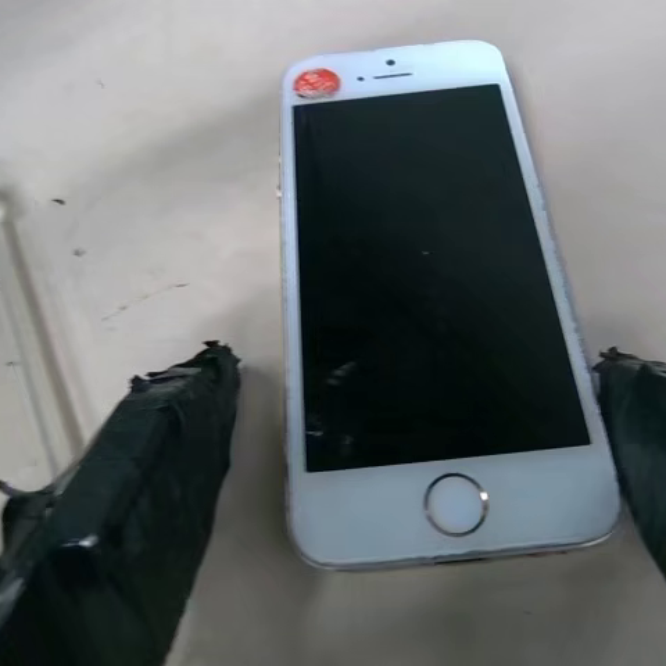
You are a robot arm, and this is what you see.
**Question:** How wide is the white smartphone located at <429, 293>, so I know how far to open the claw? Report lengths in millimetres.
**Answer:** Around 53mm, I'd say.

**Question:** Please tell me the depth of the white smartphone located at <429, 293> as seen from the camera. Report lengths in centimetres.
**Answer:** Estimated at 10.3cm.

